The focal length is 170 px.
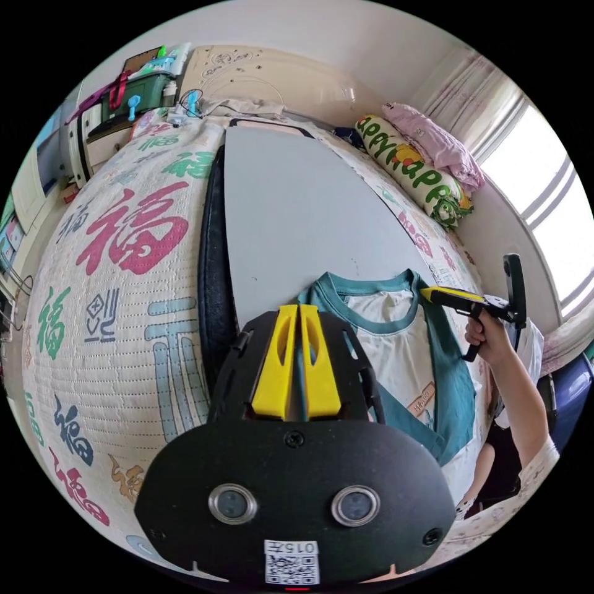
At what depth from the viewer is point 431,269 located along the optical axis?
2.130ft

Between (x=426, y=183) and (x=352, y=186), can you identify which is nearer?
(x=352, y=186)

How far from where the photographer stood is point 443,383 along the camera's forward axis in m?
0.351

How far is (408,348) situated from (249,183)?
2.087 ft

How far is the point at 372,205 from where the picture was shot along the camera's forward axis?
0.646 m

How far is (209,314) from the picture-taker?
0.886 feet

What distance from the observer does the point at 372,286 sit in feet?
1.296

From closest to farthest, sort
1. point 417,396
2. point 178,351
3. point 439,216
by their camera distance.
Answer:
point 178,351, point 417,396, point 439,216

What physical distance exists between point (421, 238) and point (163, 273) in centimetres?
109.4

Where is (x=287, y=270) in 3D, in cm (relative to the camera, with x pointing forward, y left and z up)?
(34.9, 2.2, 6.6)

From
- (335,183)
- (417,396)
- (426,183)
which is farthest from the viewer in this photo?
(426,183)

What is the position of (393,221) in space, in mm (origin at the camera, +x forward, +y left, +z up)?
(652, -419, 358)

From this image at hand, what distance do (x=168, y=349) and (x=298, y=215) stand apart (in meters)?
0.430

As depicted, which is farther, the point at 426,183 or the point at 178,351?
the point at 426,183

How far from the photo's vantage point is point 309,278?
1.180 feet

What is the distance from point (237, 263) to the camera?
0.318 metres

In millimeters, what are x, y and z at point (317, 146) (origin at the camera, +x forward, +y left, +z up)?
(858, -125, 1014)

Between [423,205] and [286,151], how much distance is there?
1.266 m

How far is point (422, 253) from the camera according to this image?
0.683 meters

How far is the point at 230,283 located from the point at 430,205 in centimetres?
168.7

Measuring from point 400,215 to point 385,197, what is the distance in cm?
16.4

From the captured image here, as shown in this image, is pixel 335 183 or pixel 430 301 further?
pixel 335 183

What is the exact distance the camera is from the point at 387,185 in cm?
103.6
